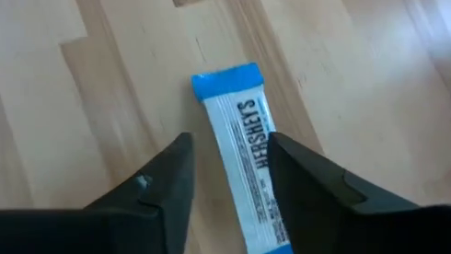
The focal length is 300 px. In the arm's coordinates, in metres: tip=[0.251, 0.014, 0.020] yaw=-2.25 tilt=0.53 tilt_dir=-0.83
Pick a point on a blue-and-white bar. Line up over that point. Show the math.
Blue-and-white bar: pixel (246, 155)
Going straight down, the gripper lands at: (229, 147)
Offset right in the image ≈ 0.008 m
Offset up in the image ≈ -0.003 m
Image right, in the arm's axes = (cos(yaw), sin(yaw)) = (cos(-2.25), sin(-2.25)) = (-0.628, -0.778)
Image up, in the arm's axes = (-sin(yaw), cos(yaw)) = (0.778, -0.628)
Move = offset right · image right + offset up · image up = 0.008 · (-0.628, -0.778) + (-0.003) · (0.778, -0.628) = (-0.007, -0.004) m
Goal = tip + move = (0.251, 0.014) + (-0.007, -0.004) = (0.244, 0.010) m
Distance to move = √((-0.007)² + (-0.004)²) = 0.008 m
Lined up before the move (within 0.02 m)? 0.008 < 0.02, so yes
